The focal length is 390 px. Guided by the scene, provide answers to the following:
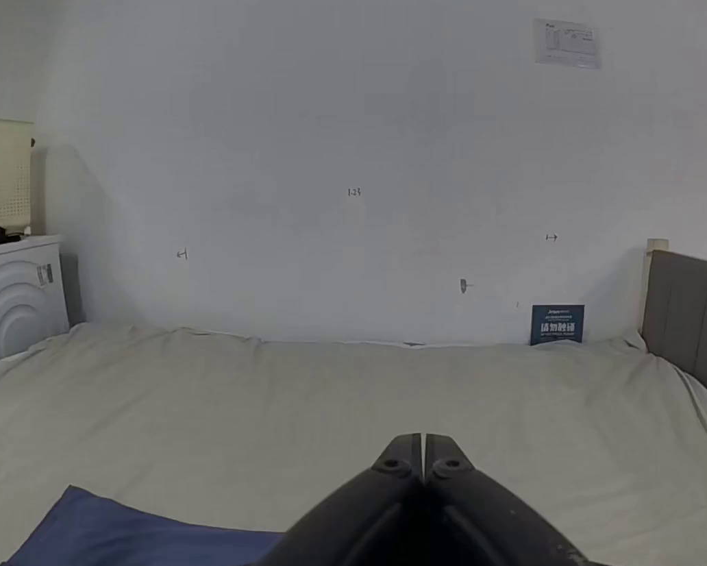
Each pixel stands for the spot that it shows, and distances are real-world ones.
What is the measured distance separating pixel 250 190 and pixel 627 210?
1225mm

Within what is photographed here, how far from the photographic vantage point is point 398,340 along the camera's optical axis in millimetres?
1225

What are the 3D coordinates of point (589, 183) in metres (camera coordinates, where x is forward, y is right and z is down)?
(1.016, 0.716, -0.310)

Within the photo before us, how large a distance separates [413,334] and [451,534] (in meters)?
1.158

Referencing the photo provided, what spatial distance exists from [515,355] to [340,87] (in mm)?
958

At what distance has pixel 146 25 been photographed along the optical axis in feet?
4.005

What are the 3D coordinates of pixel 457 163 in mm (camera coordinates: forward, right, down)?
(1092, 301, -358)

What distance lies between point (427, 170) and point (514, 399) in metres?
0.700

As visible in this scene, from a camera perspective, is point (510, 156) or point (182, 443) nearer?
point (182, 443)

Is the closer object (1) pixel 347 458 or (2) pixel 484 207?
(1) pixel 347 458

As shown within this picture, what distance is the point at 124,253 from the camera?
1.405m

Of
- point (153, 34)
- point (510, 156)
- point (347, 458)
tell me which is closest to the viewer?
point (347, 458)

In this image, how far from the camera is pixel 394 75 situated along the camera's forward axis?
3.531 feet

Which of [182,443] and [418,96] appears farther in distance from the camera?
[418,96]

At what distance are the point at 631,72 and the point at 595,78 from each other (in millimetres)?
145

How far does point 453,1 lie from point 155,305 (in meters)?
1.489

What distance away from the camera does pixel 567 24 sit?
3.033ft

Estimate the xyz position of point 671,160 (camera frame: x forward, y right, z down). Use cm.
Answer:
(93.3, 102.4, -40.6)

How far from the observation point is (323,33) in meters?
1.092

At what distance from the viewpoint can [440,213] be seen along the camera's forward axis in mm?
1130

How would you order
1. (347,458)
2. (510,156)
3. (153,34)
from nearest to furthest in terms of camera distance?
(347,458) < (510,156) < (153,34)

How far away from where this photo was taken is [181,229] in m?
1.325

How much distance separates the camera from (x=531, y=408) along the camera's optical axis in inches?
28.01
